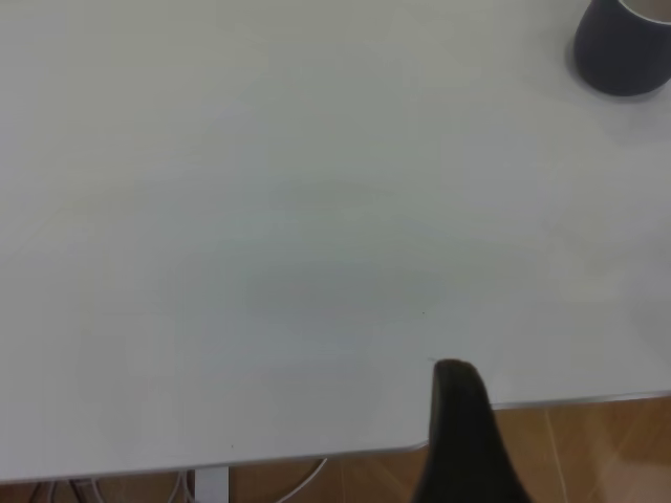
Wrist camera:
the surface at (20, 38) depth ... 54.0 centimetres
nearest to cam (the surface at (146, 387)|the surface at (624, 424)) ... the surface at (146, 387)
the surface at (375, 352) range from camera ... 42.9 centimetres
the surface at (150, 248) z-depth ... 45.9 centimetres
